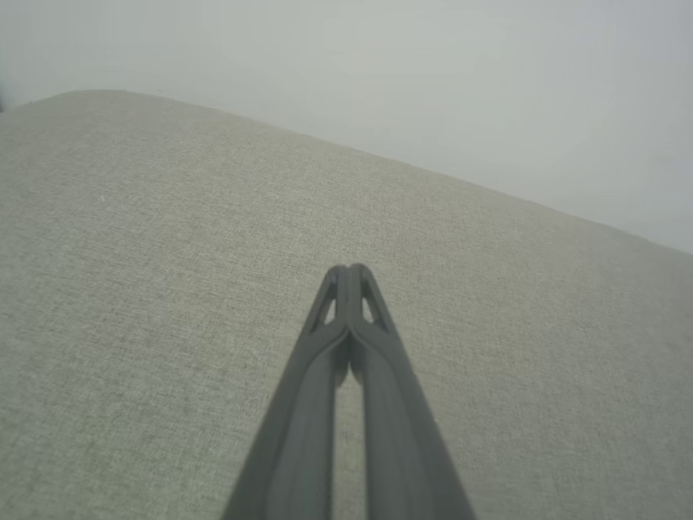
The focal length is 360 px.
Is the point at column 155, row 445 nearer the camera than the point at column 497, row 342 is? Yes
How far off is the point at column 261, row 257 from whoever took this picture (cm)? 25.7
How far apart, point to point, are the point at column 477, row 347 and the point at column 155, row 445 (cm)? 19.2
